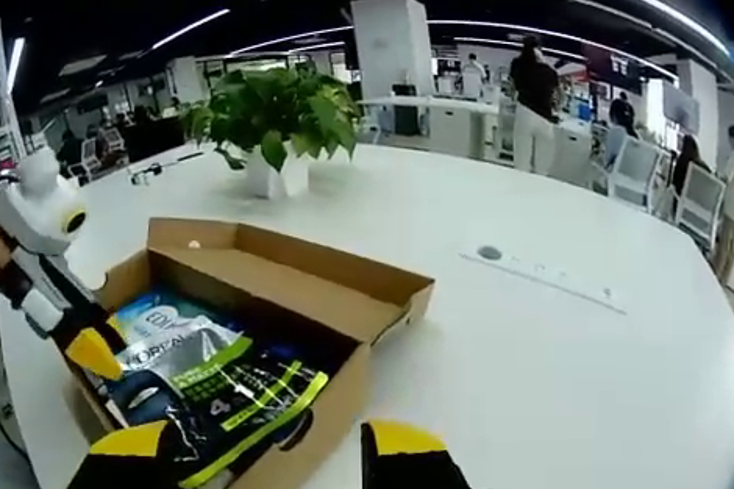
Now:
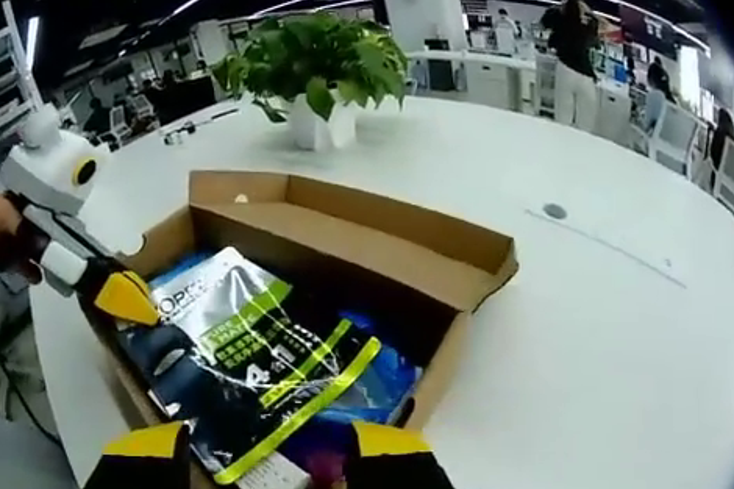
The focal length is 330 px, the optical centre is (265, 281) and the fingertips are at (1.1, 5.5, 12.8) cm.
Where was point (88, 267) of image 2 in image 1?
[63, 319]
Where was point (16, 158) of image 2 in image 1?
[11, 198]
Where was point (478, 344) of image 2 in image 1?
[387, 372]
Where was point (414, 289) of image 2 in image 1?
[325, 325]
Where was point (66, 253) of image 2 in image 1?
[45, 302]
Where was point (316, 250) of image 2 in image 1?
[249, 293]
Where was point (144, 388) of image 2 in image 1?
[102, 402]
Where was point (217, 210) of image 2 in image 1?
[171, 254]
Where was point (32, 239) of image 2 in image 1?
[16, 280]
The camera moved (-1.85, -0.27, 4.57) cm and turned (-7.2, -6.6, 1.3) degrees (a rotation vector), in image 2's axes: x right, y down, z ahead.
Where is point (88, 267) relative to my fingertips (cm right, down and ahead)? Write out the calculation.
In image 1: (63, 319)
Lens distortion: too large to triangulate
Depth by eye ≈ 20.8 cm
Right of the camera ≈ -12.5 cm
Down from the camera ≈ -1.0 cm
From the fingertips = (right, down, depth) - fingertips = (-12.5, -1.0, 20.8) - (1.1, 5.5, 12.8) = (-13.6, -6.5, 8.0) cm
Between the fingers? no
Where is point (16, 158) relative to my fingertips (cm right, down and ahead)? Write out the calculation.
In image 1: (11, 198)
Lens distortion: too large to triangulate
Depth by eye ≈ 18.9 cm
Right of the camera ≈ -19.4 cm
Down from the camera ≈ -9.6 cm
From the fingertips = (right, down, depth) - fingertips = (-19.4, -9.6, 18.9) - (1.1, 5.5, 12.8) = (-20.5, -15.1, 6.1) cm
Between the fingers? no
